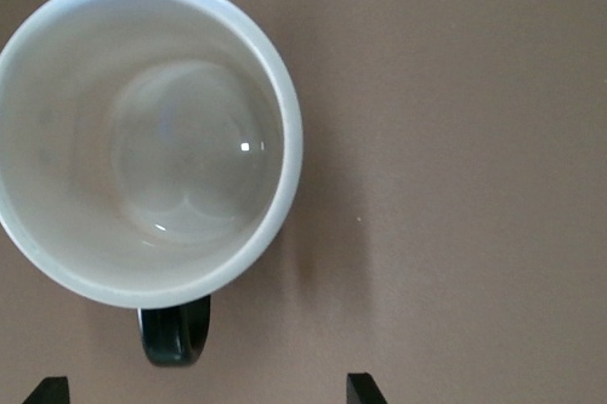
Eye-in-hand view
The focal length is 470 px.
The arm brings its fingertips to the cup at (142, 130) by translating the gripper 1.4 inches to the left, 3.5 inches up and 2.7 inches forward.
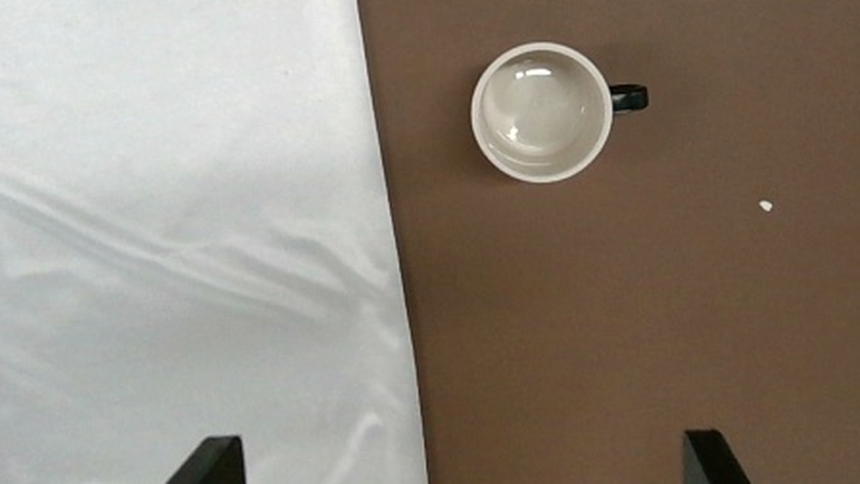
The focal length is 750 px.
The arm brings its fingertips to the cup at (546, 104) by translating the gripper 1.5 inches to the right, 2.5 inches up and 16.8 inches forward.
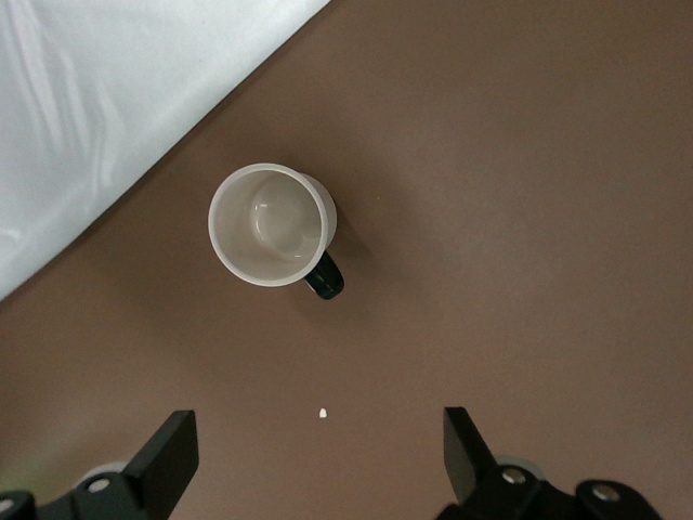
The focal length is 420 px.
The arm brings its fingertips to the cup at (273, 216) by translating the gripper 2.4 inches to the left, 3.0 inches up and 10.1 inches forward.
